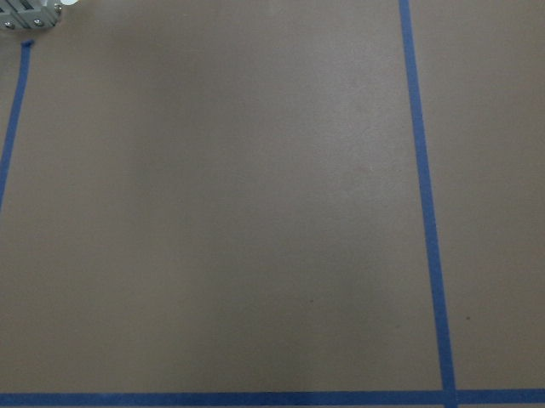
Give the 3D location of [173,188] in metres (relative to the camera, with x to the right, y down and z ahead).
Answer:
(-0.092, -0.013, 0.365)

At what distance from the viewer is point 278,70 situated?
0.393 meters

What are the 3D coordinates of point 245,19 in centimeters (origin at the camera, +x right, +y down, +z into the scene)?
(-2.9, -19.3, 41.4)

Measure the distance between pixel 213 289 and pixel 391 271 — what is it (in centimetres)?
15.1

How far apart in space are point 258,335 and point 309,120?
0.200 m

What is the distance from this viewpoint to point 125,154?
0.380m

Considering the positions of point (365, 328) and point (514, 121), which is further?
point (514, 121)

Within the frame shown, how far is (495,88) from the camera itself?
36.8cm

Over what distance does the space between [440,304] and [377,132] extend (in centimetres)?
16.0

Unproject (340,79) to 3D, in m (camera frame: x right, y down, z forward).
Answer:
(0.066, -0.121, 0.384)

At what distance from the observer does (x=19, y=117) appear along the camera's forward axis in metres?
0.402

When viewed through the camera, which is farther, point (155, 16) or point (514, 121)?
point (155, 16)

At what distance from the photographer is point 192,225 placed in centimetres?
35.3

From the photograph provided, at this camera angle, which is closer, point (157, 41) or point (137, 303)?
point (137, 303)

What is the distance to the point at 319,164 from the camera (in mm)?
360

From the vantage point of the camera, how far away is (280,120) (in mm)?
377

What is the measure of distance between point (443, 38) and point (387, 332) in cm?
28.7

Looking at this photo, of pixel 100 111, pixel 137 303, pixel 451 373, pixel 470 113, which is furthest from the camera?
pixel 100 111

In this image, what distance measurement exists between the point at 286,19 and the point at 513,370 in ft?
1.240

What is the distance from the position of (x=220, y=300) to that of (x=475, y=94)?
30.0cm

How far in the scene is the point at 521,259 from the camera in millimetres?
321

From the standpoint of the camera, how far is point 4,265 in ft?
1.171

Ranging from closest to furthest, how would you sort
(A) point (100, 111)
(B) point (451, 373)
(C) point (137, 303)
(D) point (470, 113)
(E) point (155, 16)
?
(B) point (451, 373)
(C) point (137, 303)
(D) point (470, 113)
(A) point (100, 111)
(E) point (155, 16)
